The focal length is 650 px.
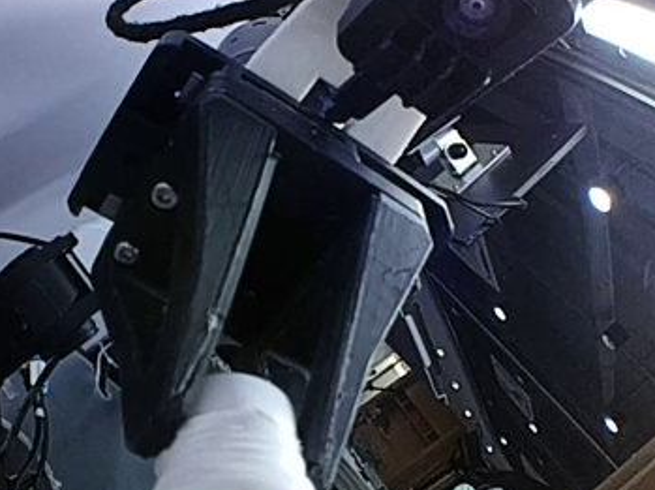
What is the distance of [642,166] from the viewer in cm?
345.6

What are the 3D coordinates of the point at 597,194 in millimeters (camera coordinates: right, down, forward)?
(1729, -331, 3878)

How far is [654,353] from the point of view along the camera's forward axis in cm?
396.9

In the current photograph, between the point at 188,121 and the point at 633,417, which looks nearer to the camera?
the point at 188,121

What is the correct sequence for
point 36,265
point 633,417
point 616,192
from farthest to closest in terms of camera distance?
1. point 633,417
2. point 616,192
3. point 36,265

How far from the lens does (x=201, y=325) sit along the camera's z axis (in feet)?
0.389

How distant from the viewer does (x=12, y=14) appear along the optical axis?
1.849 feet

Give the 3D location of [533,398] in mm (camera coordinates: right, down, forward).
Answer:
(1873, 1333, 5476)

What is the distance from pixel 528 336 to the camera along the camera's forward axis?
537.6 centimetres

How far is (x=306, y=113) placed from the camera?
0.174m

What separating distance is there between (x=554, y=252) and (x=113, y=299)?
4731mm

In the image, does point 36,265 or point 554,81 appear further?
point 554,81

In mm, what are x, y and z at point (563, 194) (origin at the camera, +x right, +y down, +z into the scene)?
(1601, -348, 4166)

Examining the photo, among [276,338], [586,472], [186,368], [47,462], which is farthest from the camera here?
[586,472]

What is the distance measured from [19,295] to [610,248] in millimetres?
4210

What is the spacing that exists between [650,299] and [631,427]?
3.844 ft

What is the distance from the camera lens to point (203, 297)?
0.121 meters

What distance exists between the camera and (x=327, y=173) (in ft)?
0.538

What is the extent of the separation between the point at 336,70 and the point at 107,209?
7.9cm

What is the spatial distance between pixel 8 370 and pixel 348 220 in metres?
0.431

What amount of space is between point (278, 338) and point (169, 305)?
5.8 centimetres

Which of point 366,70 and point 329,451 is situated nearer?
point 329,451

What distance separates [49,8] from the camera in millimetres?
579
